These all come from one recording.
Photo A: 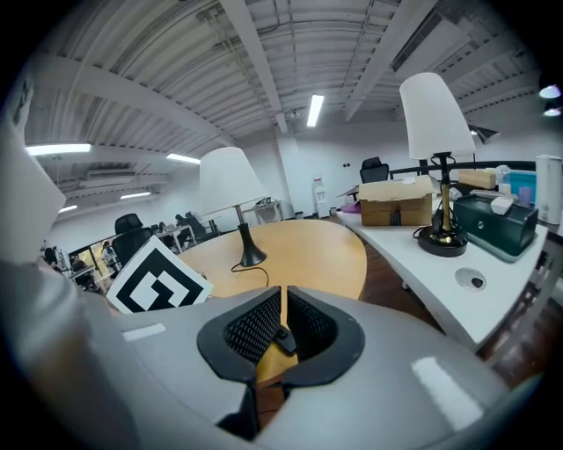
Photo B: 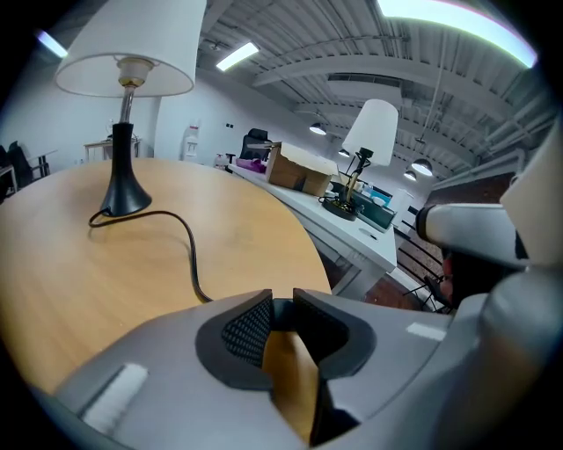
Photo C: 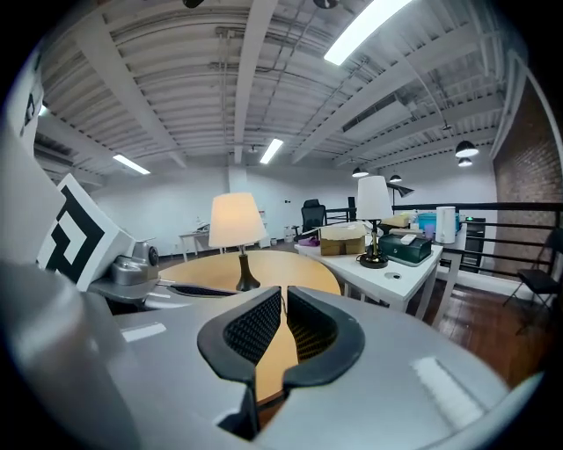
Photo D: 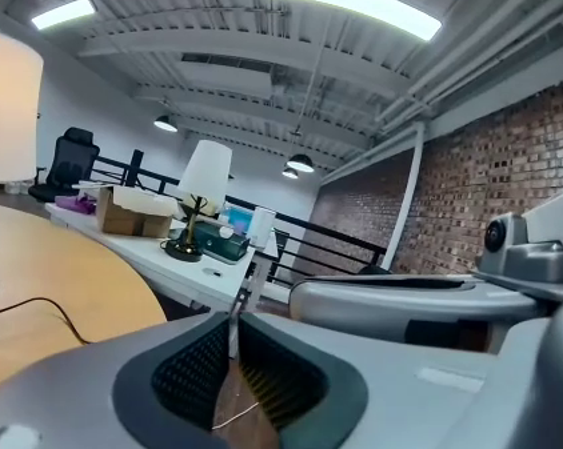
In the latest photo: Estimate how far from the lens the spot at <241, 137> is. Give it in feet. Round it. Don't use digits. fifteen feet
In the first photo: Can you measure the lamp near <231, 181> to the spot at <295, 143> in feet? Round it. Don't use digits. thirteen feet
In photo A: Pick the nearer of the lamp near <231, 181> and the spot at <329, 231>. the lamp near <231, 181>
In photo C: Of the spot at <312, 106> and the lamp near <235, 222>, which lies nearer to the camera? the lamp near <235, 222>
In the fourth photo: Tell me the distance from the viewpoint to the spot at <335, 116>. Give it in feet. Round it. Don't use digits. eleven feet
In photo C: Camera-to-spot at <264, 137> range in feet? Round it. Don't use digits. ten feet
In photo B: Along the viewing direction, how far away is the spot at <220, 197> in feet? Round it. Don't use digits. one foot
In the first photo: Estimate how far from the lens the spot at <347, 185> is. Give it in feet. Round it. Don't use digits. twelve feet
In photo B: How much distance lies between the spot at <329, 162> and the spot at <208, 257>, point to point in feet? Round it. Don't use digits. two feet
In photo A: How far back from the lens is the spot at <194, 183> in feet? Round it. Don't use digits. fourteen feet
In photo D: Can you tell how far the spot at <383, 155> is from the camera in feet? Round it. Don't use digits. eleven feet
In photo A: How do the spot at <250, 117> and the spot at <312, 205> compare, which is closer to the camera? the spot at <250, 117>
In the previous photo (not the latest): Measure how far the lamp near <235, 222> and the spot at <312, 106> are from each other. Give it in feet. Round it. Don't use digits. nine feet
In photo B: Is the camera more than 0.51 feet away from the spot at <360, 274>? yes
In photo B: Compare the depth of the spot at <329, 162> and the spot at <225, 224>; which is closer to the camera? the spot at <225, 224>
